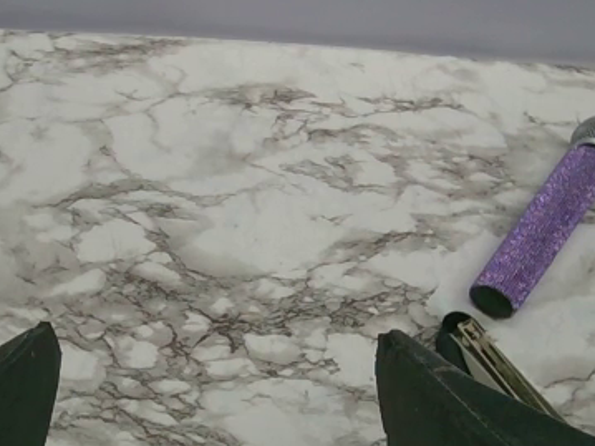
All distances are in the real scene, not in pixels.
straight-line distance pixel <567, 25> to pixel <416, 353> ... 65.3 cm
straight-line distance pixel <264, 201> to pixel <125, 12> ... 25.4 cm
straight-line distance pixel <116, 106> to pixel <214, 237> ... 16.6 cm
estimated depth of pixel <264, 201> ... 53.3 cm
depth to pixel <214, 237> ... 50.3 cm
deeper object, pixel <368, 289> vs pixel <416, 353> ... Pixel <368, 289>
